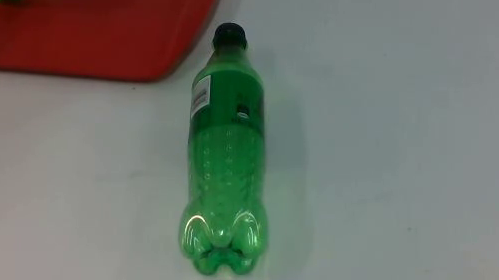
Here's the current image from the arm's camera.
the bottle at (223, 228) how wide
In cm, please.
5.7 centimetres
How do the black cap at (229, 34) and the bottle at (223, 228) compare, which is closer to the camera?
the bottle
